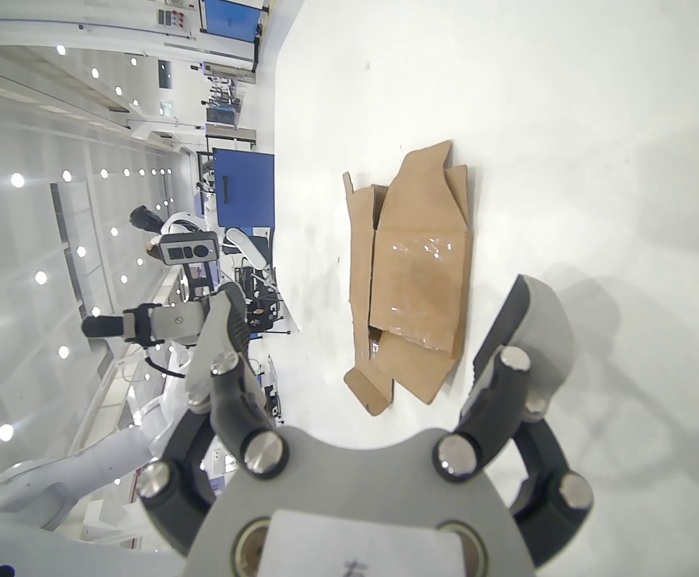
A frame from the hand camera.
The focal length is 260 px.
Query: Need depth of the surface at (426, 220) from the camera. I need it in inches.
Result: 6.6 inches
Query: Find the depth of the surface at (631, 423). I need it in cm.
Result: 9.1 centimetres
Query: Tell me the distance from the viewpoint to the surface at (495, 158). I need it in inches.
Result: 5.4 inches
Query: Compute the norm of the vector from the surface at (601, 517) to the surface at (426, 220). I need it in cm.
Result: 16.3 centimetres
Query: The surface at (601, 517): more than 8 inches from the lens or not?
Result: no
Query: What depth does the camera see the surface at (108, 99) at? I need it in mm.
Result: 4856 millimetres
